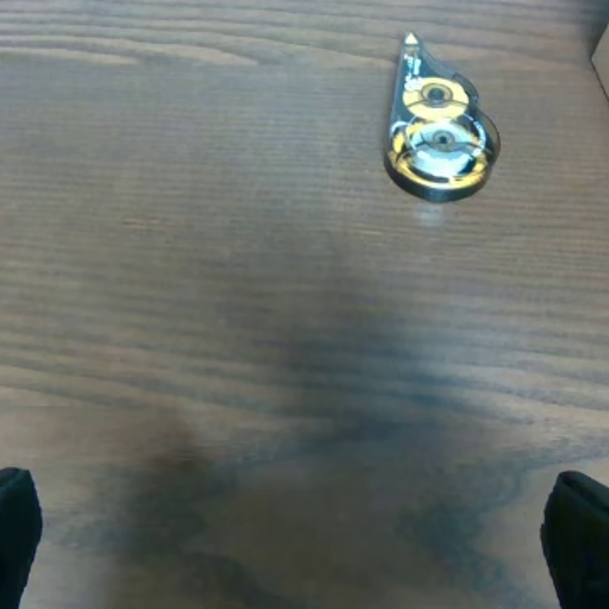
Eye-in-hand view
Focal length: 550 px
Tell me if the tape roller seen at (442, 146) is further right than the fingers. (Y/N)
Y.
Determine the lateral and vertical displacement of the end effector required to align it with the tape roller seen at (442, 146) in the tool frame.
It's 2.5 inches right and 1.2 inches up.
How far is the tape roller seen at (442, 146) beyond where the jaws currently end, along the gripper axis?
6.4 inches more.
